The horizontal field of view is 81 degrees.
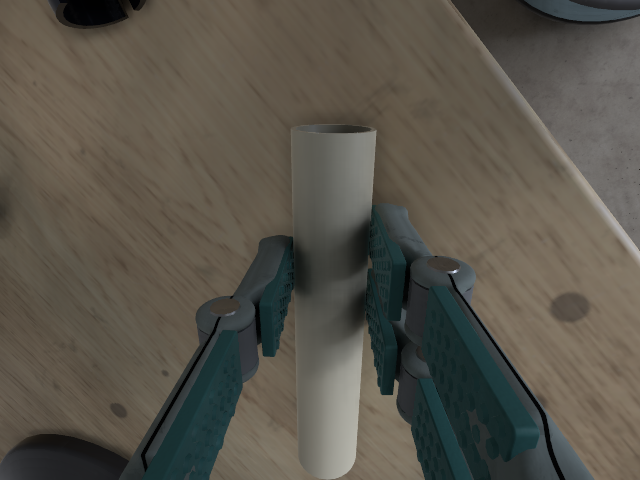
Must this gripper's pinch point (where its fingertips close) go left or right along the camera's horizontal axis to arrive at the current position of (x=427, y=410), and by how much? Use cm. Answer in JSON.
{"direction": "right", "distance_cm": 2.0}

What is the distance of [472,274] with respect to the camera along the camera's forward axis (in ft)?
0.282

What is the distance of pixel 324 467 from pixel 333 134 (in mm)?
142

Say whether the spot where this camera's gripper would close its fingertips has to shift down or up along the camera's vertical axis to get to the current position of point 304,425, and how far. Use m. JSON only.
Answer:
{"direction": "down", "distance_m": 0.066}

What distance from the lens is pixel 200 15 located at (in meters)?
0.148

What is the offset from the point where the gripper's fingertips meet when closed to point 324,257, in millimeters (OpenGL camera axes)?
(-2, 8, 4)

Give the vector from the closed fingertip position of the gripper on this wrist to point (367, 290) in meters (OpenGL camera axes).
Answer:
(0.014, -0.005, -0.012)

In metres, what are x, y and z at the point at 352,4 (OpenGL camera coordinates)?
(0.012, 0.083, -0.133)

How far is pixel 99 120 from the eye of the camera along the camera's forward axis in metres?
0.179

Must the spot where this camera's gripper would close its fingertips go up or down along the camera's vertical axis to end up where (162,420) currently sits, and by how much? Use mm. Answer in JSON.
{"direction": "down", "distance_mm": 17}

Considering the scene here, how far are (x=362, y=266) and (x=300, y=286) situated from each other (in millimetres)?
24

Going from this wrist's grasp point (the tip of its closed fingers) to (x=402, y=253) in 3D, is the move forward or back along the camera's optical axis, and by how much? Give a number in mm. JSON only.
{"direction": "back", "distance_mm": 28}

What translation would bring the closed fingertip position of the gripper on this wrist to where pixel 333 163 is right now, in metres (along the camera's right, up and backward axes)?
(0.000, 0.037, 0.016)

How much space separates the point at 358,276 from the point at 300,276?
0.81 inches

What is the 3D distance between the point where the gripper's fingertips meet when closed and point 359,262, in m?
0.012

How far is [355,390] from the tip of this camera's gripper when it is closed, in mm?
55

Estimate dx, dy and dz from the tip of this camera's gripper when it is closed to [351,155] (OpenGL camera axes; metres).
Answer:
(0.006, 0.040, 0.016)

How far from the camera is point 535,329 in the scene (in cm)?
16.0

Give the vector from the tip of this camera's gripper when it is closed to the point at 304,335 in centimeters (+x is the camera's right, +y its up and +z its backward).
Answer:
(-1.0, -2.2, -1.3)

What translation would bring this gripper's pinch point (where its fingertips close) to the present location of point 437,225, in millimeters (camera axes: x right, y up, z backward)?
(45, 20, -25)
